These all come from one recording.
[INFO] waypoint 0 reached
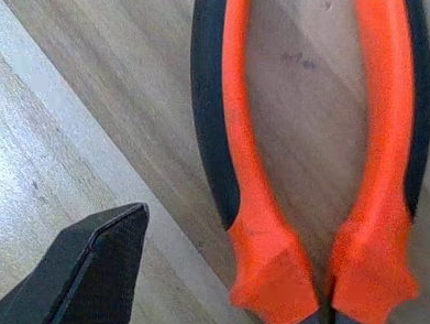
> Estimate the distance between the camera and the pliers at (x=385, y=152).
About 4.0 inches
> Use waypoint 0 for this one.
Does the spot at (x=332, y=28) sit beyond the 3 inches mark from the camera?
Yes
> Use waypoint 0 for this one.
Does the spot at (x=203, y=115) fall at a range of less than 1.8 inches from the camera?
No
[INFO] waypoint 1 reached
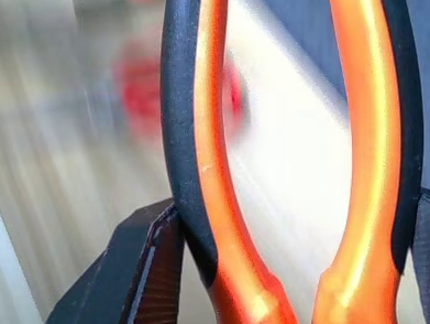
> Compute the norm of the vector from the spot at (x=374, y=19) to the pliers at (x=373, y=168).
About 1.2 inches
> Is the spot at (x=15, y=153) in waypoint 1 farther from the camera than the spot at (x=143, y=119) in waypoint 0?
Yes
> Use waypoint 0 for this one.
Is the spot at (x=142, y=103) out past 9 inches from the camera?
No
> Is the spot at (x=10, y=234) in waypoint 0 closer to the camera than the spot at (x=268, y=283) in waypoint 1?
No
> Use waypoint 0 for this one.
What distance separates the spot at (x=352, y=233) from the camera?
About 4.0 inches
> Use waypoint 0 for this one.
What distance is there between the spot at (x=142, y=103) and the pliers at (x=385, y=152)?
About 2.7 inches
